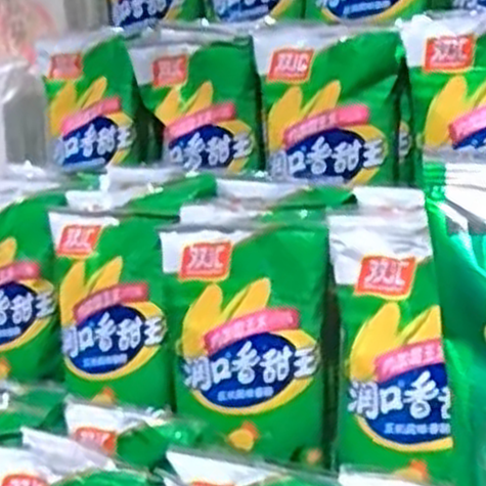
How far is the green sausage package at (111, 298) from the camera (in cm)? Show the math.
Endpoints: (110, 213), (114, 401)
Real span: about 12.7 cm
Apparent span = sqrt((114 - 110)^2 + (401 - 213)^2) = 188 px
Focal length: about 820 px
Depth = focal length * real span / apparent span = 820 * 12.7 / 188 = 55.4 cm
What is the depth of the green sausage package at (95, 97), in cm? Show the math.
Endpoints: (88, 31), (88, 165)
Real span: about 10.8 cm
Apparent span = 165 - 31 = 134 px
Depth = focal length * real span / apparent span = 820 * 10.8 / 134 = 66.1 cm
